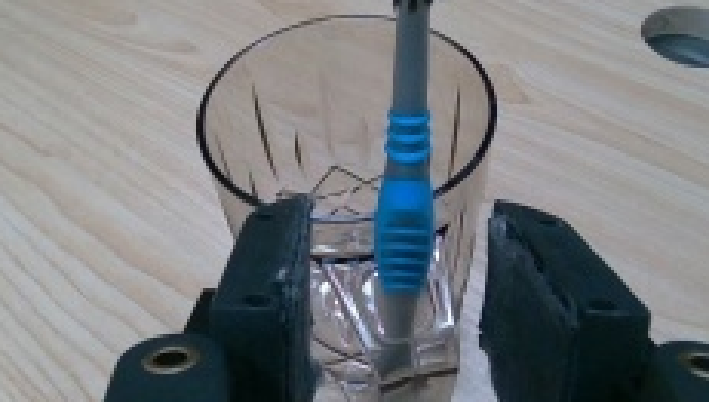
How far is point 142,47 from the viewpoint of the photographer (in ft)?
1.20

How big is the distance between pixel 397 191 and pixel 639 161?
19.5cm

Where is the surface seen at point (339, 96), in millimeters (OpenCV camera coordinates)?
(-5, -33, 217)

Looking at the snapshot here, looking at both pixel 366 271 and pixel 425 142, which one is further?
pixel 366 271

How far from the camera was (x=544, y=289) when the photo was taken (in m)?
0.09

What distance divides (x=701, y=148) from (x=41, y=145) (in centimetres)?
30.3

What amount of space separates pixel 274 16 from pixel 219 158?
21.8cm

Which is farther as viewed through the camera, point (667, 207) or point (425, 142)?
point (667, 207)

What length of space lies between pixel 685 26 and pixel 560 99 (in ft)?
0.34

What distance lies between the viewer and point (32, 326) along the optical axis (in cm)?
25.3

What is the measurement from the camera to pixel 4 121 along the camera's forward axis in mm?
333

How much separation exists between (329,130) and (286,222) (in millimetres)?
132

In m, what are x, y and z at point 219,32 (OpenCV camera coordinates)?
(-0.074, -0.092, 0.369)

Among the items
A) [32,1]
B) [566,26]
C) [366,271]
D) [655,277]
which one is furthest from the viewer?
[32,1]

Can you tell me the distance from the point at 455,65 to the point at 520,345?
0.11 metres

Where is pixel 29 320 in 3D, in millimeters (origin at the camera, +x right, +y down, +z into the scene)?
(-127, 47, 256)

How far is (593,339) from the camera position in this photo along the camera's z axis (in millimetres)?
76

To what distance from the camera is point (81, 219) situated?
0.943 ft

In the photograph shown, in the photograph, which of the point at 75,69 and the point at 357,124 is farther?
the point at 75,69

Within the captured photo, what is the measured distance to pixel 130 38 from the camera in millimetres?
372

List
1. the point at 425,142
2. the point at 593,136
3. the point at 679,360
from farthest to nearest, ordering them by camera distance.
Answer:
the point at 593,136
the point at 425,142
the point at 679,360

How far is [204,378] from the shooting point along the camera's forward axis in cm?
6.8

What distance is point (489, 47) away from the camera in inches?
13.61
